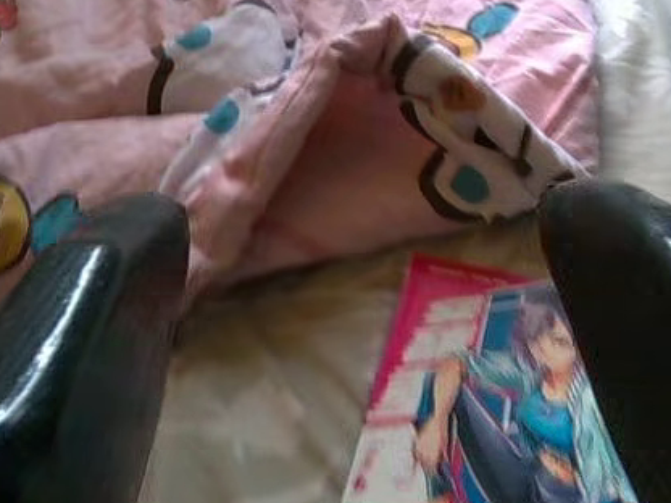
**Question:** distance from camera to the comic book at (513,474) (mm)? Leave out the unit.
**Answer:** 320

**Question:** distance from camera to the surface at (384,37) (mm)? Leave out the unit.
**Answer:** 363

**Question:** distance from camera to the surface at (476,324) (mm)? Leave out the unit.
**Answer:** 370

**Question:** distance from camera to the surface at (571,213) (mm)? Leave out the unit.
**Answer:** 93

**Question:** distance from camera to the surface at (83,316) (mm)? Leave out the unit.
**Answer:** 65

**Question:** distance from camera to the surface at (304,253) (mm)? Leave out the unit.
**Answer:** 391

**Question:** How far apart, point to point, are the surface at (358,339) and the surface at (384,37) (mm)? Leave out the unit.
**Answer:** 174

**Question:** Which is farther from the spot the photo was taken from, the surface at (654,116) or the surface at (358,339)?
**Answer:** surface at (654,116)

